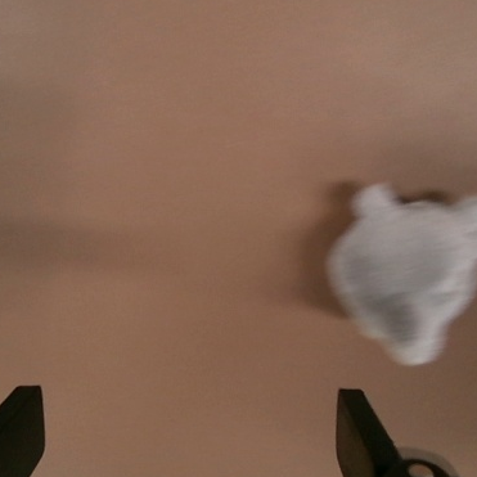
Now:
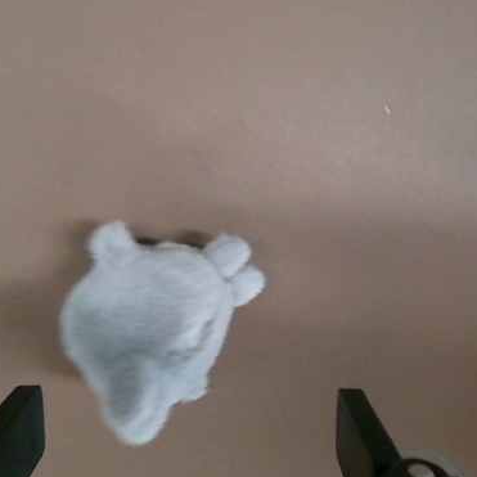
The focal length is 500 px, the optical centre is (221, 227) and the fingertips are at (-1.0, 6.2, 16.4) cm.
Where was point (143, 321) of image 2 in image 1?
[408, 269]
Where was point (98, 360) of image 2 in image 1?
[372, 299]
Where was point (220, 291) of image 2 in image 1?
[472, 244]
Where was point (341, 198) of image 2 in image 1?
out of view
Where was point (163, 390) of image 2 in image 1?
[431, 324]
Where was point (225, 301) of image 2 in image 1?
[476, 252]
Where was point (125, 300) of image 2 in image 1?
[391, 251]
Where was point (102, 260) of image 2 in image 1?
[365, 217]
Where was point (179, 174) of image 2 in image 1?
[426, 138]
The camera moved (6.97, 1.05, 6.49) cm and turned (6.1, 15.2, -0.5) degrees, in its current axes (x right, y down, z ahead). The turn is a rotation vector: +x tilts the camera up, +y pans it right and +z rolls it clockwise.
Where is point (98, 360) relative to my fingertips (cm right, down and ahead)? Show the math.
In image 1: (372, 299)
Lens distortion: small
Without the rotation = (372, 299) rotated by (-6.1, -15.2, 0.5) degrees = (236, 351)
Disparity in x = 236 − 98 = 138 px
Pixels from centre = 236 − 221 = 15 px
Depth = (focal length × move right − pixels from centre × move ahead) / disparity = (500 × 6.97 − 15 × 6.49) / 138 = (3485 − 97.35) / 138 = 3387.65 / 138 = 24.5 cm
Right of the camera = (x − centre x) × depth / focal length = (98 − 221) × 24.5 / 500 = -6.0 cm
Down from the camera = (y − centre y) × depth / focal length = (360 − 227) × 24.5 / 500 = 6.5 cm
Offset = (right, down, depth) − fingertips = (-6.0, 6.5, 24.5) − (-1.0, 6.2, 16.4) = (-5.0, 0.3, 8.1) cm
Is that point where the fingertips would close? no
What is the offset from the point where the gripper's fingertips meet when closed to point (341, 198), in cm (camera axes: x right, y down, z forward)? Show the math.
In image 1: out of view, so can't triangulate
Depth by eye ≈ 32.3 cm
Right of the camera = (x − centre x) × depth / focal length = (341 − 221) × 32.3 / 500 = 7.8 cm
Down from the camera = (y − centre y) × depth / focal length = (198 − 227) × 32.3 / 500 = -1.9 cm
Offset = (right, down, depth) − fingertips = (7.8, -1.9, 32.3) − (-1.0, 6.2, 16.4) = (8.8, -8.1, 15.9) cm
Is that point where the fingertips would close? no
